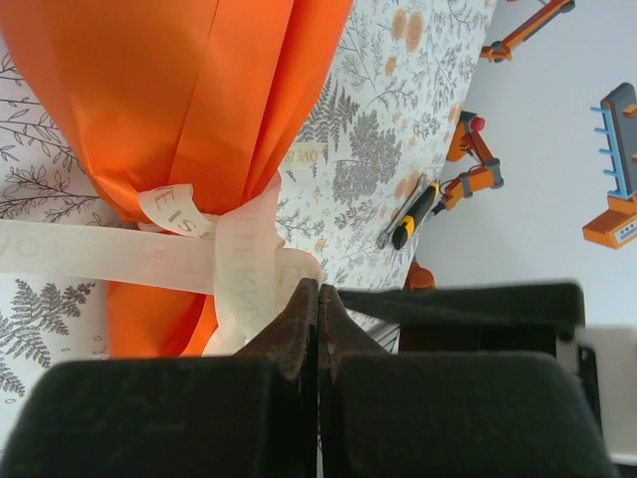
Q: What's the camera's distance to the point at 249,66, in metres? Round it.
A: The camera is 0.16 m from the point at 249,66.
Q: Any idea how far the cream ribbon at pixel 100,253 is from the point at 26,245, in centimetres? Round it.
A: approx 4 cm
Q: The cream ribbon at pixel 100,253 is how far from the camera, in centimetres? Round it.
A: The depth is 18 cm.
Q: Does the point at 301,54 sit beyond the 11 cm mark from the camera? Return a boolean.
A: true
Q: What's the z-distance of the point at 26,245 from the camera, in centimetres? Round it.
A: 18 cm from the camera.
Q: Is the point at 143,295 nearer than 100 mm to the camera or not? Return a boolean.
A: false
